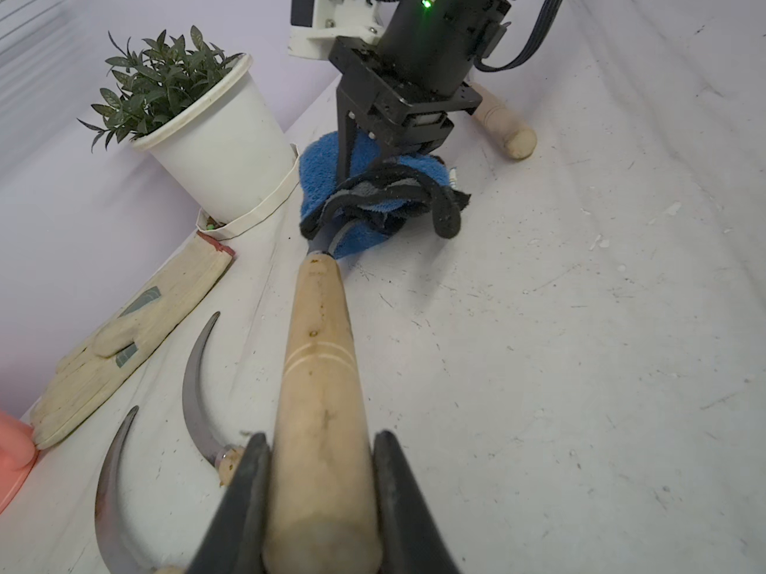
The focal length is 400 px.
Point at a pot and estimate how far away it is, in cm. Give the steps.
Position in the image: (220, 147)
Opposite edges: (193, 103), (267, 195)
Apparent span = √((267 - 193)² + (195 - 103)²) = 118 px
Actual span ≈ 12.5 cm
Depth = focal length · actual span / apparent span = 400 · 12.5 / 118 = 42.4 cm
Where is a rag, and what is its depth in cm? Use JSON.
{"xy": [392, 189], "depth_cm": 24.5}
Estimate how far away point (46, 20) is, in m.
0.472
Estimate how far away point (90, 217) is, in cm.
51.7
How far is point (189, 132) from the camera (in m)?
0.405
